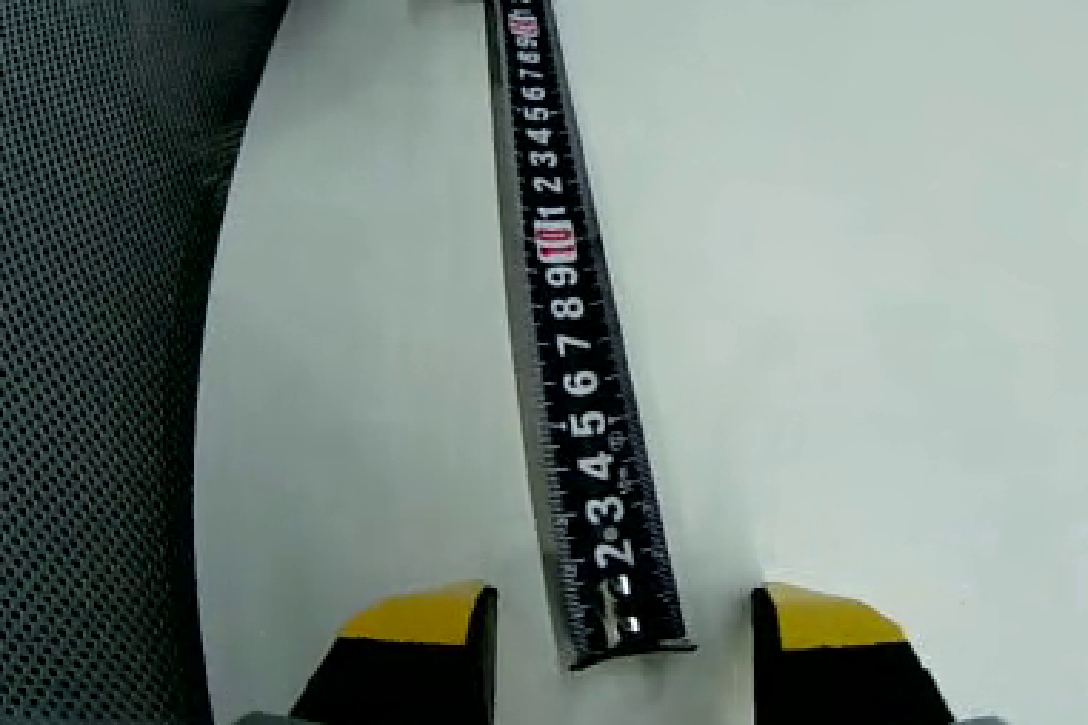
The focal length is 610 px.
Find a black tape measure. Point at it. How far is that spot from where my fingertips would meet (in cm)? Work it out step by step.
Where the fingertips would meet: pixel (627, 584), depth ~ 12.5 cm
Black tape measure: pixel (586, 446), depth ~ 13.8 cm
Ahead = object depth - fingertip depth = 13.8 - 12.5 = 1.3 cm
Right of the fingertips ~ -0.9 cm
Down from the fingertips ~ -2.9 cm
Total distance = sqrt(ahead**2 + right**2 + down**2) = sqrt(1.3**2 + (-0.9)**2 + (-2.9)**2) = 3.3 cm
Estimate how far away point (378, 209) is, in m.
0.184
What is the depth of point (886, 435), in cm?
14.8
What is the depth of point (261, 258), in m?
0.177
